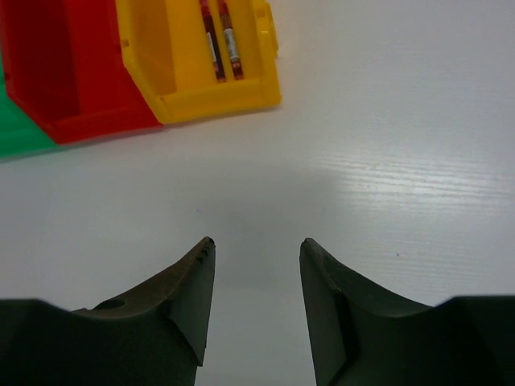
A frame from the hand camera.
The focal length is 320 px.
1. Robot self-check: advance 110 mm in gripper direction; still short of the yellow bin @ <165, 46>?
yes
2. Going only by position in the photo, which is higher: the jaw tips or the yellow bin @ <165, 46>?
the yellow bin @ <165, 46>
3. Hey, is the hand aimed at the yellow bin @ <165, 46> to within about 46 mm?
no
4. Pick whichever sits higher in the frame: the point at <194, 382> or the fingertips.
the fingertips
